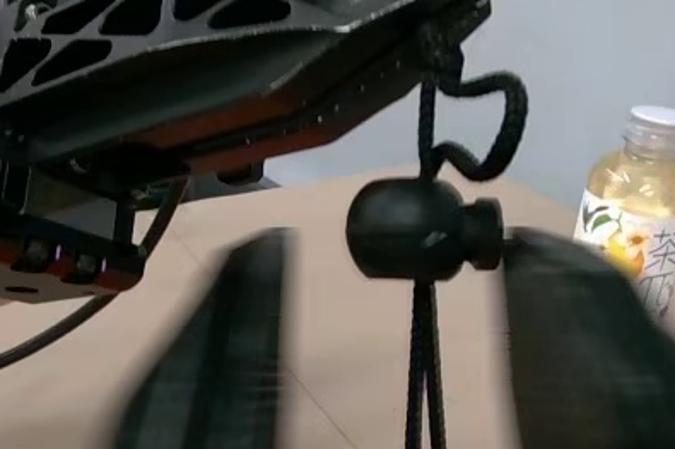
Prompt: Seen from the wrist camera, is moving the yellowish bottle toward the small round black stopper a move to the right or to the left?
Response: left

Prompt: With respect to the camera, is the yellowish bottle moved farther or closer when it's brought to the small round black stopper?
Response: closer

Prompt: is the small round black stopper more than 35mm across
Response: no

